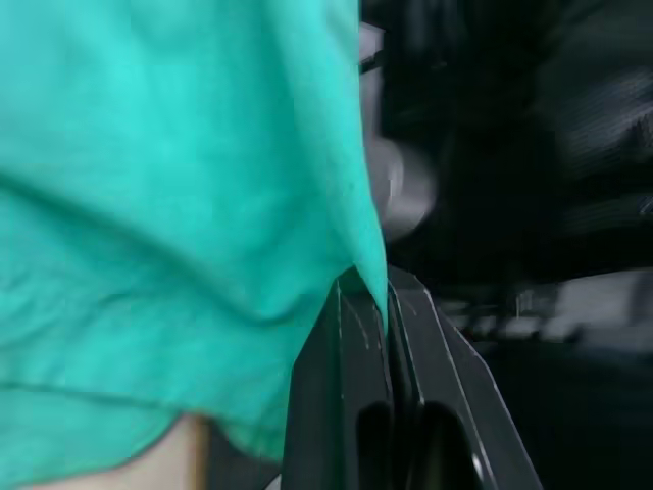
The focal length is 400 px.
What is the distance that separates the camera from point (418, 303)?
0.237ft

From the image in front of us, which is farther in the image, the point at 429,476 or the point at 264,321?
the point at 264,321

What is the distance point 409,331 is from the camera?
6.8 cm

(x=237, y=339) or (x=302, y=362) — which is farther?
(x=237, y=339)

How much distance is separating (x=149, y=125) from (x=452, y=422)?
0.091 metres

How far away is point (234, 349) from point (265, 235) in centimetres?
2.9

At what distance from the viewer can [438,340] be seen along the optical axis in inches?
2.64

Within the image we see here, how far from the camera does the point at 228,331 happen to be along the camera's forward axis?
98 mm

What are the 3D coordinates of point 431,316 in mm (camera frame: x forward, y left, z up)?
(70, -18, -13)

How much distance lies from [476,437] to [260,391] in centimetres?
5.7

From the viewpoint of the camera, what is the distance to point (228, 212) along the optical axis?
9.8 cm

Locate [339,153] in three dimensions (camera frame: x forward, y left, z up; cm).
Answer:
(7.5, -0.2, 1.7)

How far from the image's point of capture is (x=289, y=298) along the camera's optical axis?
95 millimetres

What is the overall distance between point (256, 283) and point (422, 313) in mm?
42

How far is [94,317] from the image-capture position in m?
0.101

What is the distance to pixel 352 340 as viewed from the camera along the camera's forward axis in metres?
0.066

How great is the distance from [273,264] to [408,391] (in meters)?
0.047

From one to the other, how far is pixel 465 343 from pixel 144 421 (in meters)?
0.083

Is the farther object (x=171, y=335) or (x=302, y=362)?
(x=171, y=335)

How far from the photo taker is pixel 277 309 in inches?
3.74

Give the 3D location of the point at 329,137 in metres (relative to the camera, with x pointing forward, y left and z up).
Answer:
(0.076, 0.000, 0.020)
